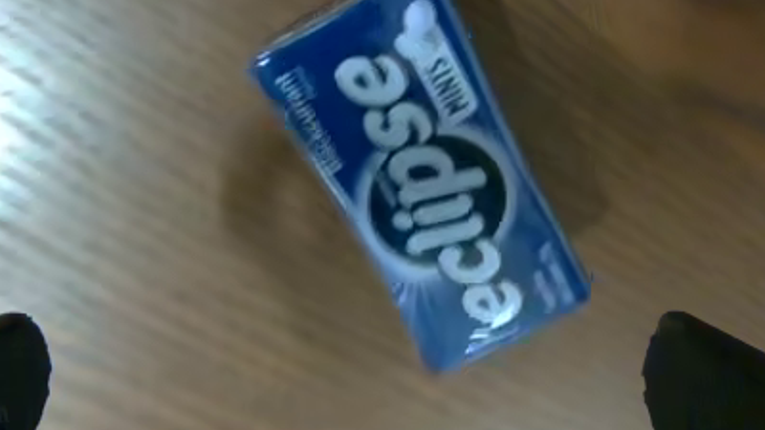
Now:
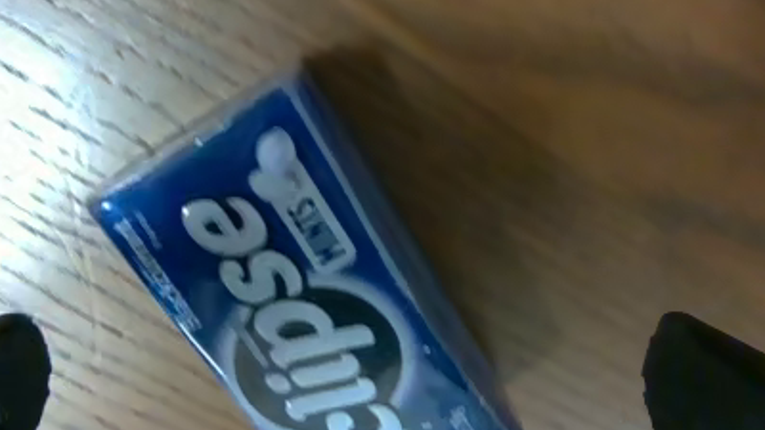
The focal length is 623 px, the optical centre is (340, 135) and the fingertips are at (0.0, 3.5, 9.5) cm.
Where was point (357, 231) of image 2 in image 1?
[477, 88]
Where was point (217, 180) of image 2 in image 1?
[367, 41]
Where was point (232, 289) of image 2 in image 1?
[372, 136]
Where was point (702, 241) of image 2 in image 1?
[724, 125]
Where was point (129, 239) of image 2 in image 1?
[286, 91]
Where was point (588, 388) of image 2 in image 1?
[627, 252]
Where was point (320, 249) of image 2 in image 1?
[447, 102]
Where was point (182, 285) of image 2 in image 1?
[331, 132]
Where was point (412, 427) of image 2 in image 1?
[508, 259]
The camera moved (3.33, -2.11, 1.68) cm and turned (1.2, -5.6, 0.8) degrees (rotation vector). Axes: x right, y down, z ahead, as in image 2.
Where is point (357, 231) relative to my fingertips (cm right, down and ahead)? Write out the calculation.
In image 1: (477, 88)
Lens distortion: small
Corrected for the turn = (477, 88) rotated by (-1.2, 5.6, -0.8) degrees = (542, 98)
Parallax in x = 542 − 357 = 185 px
Pixels from centre = 542 − 340 = 202 px
Depth = (focal length × move right − pixels from centre × move ahead) / parallax = (623 × 3.33 − 202 × 1.68) / 185 = (2074.59 − 339.36) / 185 = 1735.23 / 185 = 9.4 cm
Right of the camera = (x − centre x) × depth / focal length = (357 − 340) × 9.4 / 623 = 0.3 cm
Down from the camera = (y − centre y) × depth / focal length = (231 − 135) × 9.4 / 623 = 1.4 cm
From the fingertips = (right, down, depth) − fingertips = (0.3, 1.4, 9.4) − (0.0, 3.5, 9.5) = (0.3, -2.1, -0.1) cm
Between the fingers? no
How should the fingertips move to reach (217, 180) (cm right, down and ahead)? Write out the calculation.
In image 1: (367, 41)
Lens distortion: small
Corrected for the turn = (367, 41) rotated by (-1.2, 5.6, -0.8) degrees = (427, 53)
Parallax in x = 427 − 217 = 210 px
Pixels from centre = 427 − 340 = 87 px
Depth = (focal length × move right − pixels from centre × move ahead) / parallax = (623 × 3.33 − 87 × 1.68) / 210 = (2074.59 − 146.16) / 210 = 1928.43 / 210 = 9.2 cm
Right of the camera = (x − centre x) × depth / focal length = (217 − 340) × 9.2 / 623 = -1.8 cm
Down from the camera = (y − centre y) × depth / focal length = (180 − 135) × 9.2 / 623 = 0.7 cm
From the fingertips = (right, down, depth) − fingertips = (-1.8, 0.7, 9.2) − (0.0, 3.5, 9.5) = (-1.8, -2.8, -0.3) cm
Between the fingers? no
